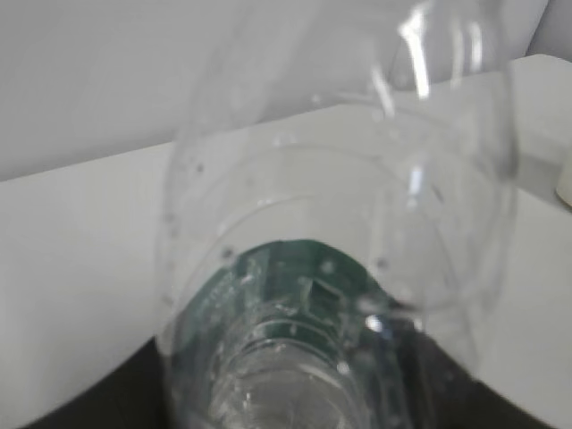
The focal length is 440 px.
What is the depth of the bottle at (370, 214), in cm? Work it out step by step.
True size: about 23.0 cm
Endpoints: (163, 214), (512, 214)
Size in the image = 512 - 163 = 349 px
Depth = focal length * true size / size in the image = 440 * 23.0 / 349 = 29.0 cm
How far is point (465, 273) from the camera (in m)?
0.242
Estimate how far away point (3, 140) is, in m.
0.243
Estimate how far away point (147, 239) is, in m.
0.225
